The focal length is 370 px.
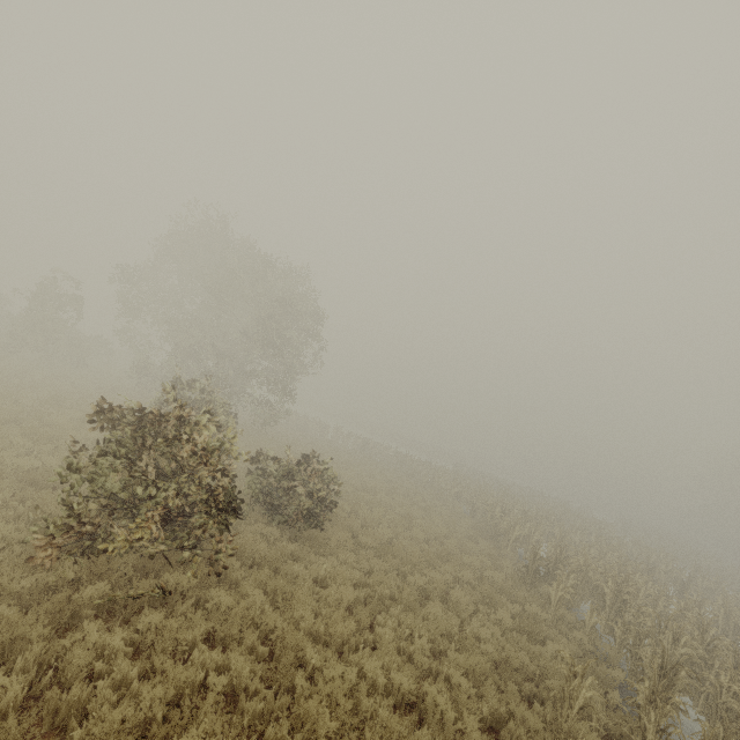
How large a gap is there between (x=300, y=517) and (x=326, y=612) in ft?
13.7

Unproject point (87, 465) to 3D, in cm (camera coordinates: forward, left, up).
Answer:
(626, 478, -161)

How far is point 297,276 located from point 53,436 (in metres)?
16.8

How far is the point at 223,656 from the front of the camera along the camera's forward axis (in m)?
5.80

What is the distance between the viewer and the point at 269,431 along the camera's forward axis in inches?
1096

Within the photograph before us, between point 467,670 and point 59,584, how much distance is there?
7.89 metres

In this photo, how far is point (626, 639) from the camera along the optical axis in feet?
34.0

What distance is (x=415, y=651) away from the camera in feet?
24.8

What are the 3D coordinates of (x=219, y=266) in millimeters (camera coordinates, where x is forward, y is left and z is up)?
(26234, 10699, 7337)

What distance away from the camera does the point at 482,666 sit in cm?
727

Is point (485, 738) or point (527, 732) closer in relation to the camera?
point (485, 738)

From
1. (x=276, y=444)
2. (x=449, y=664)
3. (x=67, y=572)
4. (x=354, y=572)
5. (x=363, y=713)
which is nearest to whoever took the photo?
(x=363, y=713)

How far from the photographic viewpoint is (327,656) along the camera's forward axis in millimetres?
6539

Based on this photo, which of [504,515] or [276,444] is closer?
[504,515]

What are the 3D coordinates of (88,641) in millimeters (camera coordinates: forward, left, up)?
(5148, 3918, -3773)

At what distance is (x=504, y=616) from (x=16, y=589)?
1024 centimetres

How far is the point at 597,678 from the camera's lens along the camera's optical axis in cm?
874

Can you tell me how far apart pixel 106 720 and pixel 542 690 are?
766cm

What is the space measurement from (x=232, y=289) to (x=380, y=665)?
23.5 meters

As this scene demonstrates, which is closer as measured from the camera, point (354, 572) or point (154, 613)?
point (154, 613)

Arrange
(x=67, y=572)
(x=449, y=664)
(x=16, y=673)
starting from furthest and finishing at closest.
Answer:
(x=449, y=664) > (x=67, y=572) > (x=16, y=673)

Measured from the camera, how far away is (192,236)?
95.8 feet

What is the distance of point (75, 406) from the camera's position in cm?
1692
